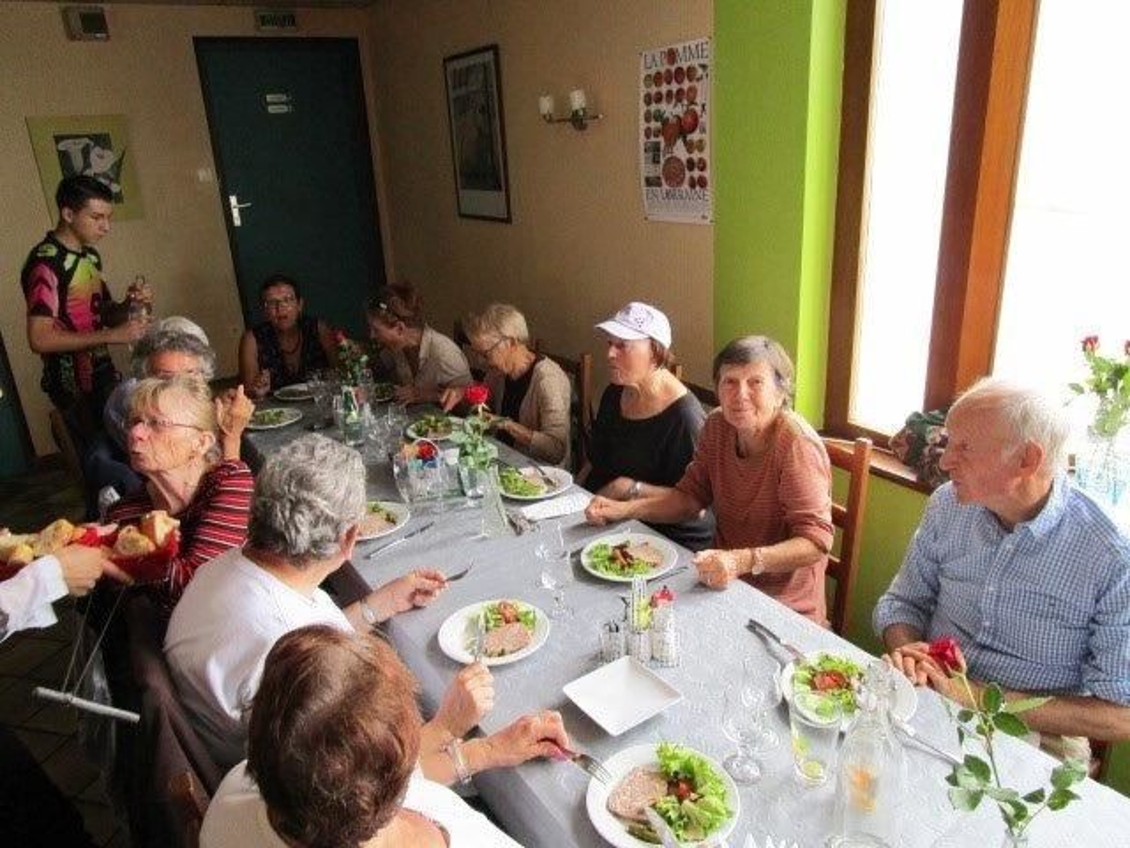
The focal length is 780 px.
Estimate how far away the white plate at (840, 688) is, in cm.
127.1
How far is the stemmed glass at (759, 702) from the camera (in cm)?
131.2
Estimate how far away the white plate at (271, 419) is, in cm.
306.6
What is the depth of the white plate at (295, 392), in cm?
340.8
